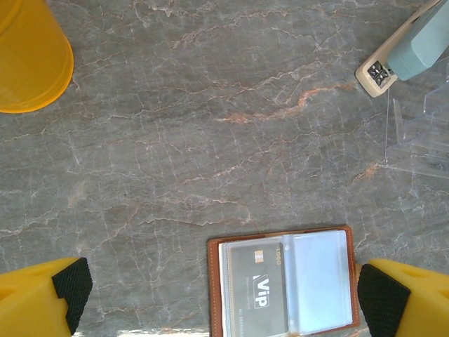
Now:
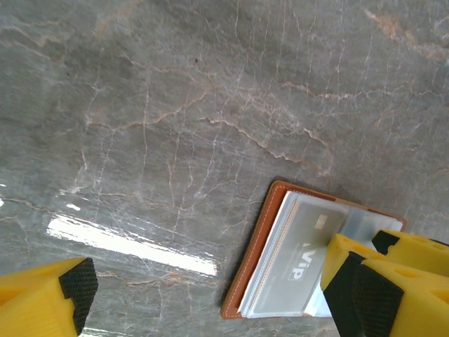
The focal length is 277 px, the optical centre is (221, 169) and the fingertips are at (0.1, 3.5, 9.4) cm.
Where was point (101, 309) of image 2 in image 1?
out of view
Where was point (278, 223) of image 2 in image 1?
[223, 268]
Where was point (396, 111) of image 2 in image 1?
[280, 159]
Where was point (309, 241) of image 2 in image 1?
[257, 274]
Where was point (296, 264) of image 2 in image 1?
[255, 294]
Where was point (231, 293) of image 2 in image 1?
[214, 332]
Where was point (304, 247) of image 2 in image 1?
[255, 279]
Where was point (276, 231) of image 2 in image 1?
[224, 273]
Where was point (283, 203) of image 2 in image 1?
[220, 253]
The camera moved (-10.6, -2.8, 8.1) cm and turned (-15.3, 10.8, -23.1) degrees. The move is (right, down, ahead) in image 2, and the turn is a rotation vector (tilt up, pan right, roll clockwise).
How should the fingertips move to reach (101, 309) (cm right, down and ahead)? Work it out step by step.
Match in image 1: out of view, so can't triangulate
Depth by eye ≈ 16.0 cm
Right of the camera = (x - centre x) * depth / focal length = (101 - 221) * 16.0 / 277 = -6.9 cm
Down from the camera = (y - centre y) * depth / focal length = (309 - 169) * 16.0 / 277 = 8.1 cm
Offset = (right, down, depth) - fingertips = (-6.9, 8.1, 16.0) - (0.1, 3.5, 9.4) = (-7.0, 4.6, 6.6) cm
Between the fingers? no
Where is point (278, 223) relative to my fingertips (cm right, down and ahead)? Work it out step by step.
Match in image 1: (223, 268)
Lens distortion: small
With the camera's turn undone = (223, 268) rotated by (15.3, -10.8, 23.1) degrees = (149, 176)
Parallax in x = 149 - 278 = -129 px
Pixels from centre = 149 - 221 = -72 px
Depth = (focal length * move right - pixels from centre * move ahead) / parallax = (277 * (-10.6) - (-72) * 8.1) / (-129) = (-2936.2 - (-583.2)) / (-129) = -2353 / (-129) = 18.2 cm
Right of the camera = (x - centre x) * depth / focal length = (278 - 221) * 18.2 / 277 = 3.7 cm
Down from the camera = (y - centre y) * depth / focal length = (223 - 169) * 18.2 / 277 = 3.5 cm
Offset = (right, down, depth) - fingertips = (3.7, 3.5, 18.2) - (0.1, 3.5, 9.4) = (3.6, 0.0, 8.8) cm
Between the fingers? no
